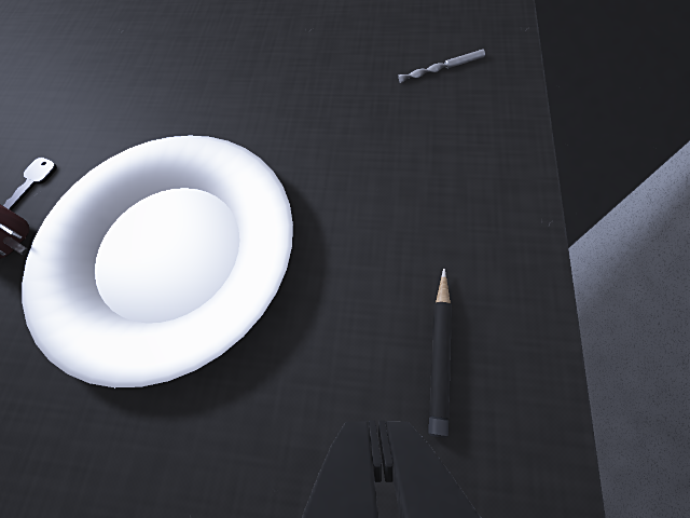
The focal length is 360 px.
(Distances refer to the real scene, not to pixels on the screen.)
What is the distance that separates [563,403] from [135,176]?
0.924ft

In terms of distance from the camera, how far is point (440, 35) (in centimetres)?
28.5

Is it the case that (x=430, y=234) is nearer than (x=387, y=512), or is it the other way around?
(x=387, y=512)

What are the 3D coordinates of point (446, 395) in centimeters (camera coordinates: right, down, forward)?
(4.9, 6.5, 17.3)

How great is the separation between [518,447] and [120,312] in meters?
0.222

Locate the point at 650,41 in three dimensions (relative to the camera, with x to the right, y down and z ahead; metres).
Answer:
(1.146, -0.815, 1.358)

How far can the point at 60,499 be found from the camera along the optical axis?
0.177 metres

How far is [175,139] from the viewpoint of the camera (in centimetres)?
24.5

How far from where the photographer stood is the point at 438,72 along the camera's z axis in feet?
0.881

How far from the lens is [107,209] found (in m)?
0.234

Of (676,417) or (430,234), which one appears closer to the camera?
(430,234)

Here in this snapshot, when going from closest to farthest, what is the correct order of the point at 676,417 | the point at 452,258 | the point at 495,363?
the point at 495,363, the point at 452,258, the point at 676,417

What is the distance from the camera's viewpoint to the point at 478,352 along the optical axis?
0.187 meters

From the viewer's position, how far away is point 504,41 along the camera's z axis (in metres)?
0.276

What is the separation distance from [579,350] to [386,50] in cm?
24.7

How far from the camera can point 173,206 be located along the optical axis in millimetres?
236

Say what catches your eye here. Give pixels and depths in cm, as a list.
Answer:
- key (33, 177): 25.7 cm
- plate (157, 261): 22.0 cm

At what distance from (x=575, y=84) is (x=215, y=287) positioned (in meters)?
1.561
